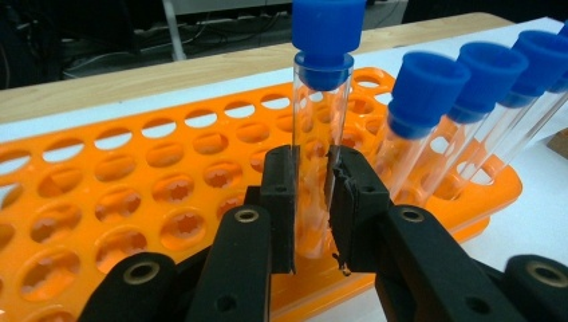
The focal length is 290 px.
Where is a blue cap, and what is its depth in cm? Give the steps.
Position in the image: (433, 77)
Edge pixels: (412, 139), (440, 55)
Span in pixels = √((440 − 412)² + (139 − 55)²) = 89 px
Real span ≈ 2.2 cm
Distance from the camera = focal length × real span / span in pixels = 290 × 2.2 / 89 = 7.2 cm
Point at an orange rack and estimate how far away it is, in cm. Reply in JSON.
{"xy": [121, 187], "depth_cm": 12.7}
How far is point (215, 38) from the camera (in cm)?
180.4
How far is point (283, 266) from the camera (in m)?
0.08
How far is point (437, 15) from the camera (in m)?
1.23
